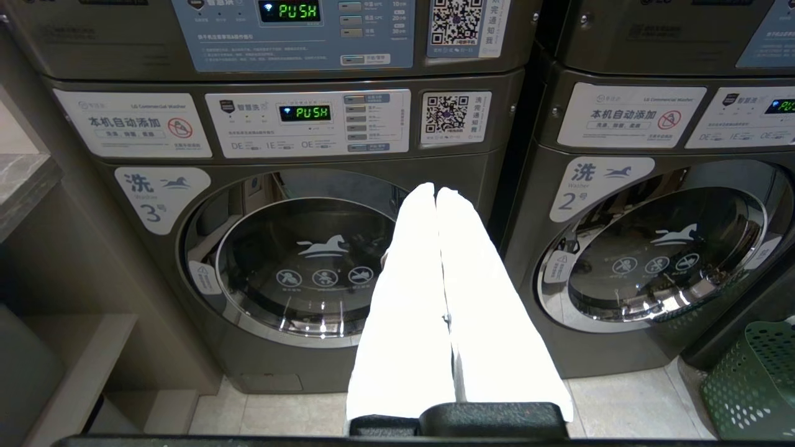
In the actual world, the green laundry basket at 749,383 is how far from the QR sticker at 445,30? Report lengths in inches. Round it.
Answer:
About 47 inches, straight-line.
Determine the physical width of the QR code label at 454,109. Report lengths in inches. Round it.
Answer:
I'd estimate 4 inches.
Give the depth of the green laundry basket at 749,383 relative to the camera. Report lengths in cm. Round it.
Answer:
Maybe 105 centimetres.
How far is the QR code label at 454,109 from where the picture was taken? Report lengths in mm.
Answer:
Roughly 601 millimetres from the viewpoint.
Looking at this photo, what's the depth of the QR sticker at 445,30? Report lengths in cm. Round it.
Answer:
About 52 centimetres from the camera.
